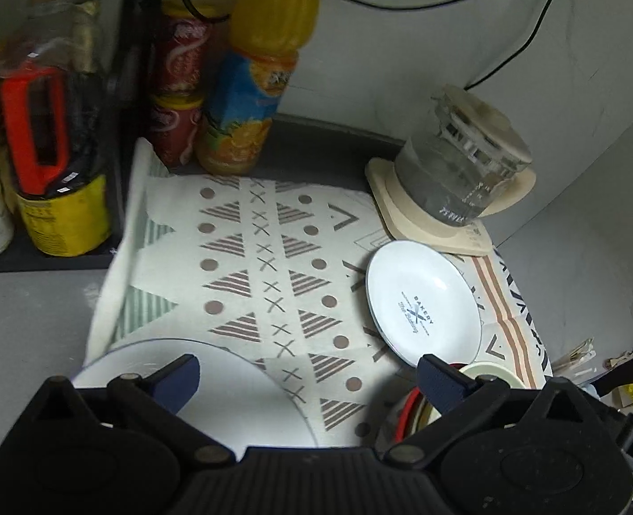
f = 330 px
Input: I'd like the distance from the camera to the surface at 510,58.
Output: Maybe 0.391 m.
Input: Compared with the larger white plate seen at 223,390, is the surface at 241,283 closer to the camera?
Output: Nope
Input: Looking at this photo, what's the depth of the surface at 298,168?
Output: Its depth is about 0.440 m.
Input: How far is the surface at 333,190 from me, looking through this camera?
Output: Roughly 0.446 m.
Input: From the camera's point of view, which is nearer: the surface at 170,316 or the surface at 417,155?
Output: The surface at 170,316.
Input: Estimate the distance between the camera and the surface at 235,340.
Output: That's 0.288 m.
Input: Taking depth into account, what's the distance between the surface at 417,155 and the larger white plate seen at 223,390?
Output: The distance is about 0.357 m.
